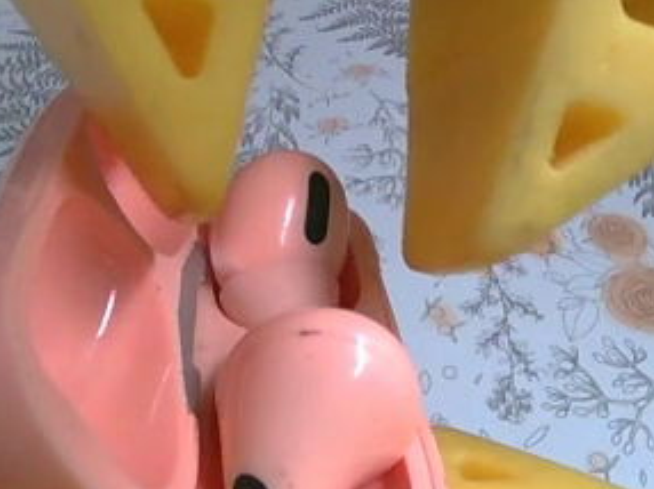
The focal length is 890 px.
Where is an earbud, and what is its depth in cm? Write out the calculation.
Pixel: (318, 401)
Edge pixels: (221, 449), (427, 418)
Size in pixels = √((427 - 221)² + (449 - 418)²) = 208 px
Real size ≈ 1.6 cm
Distance = focal length · real size / size in pixels = 890 · 1.6 / 208 = 6.8 cm
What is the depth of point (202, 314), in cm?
7.5
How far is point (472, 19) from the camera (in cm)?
7.9
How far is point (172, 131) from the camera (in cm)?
6.4
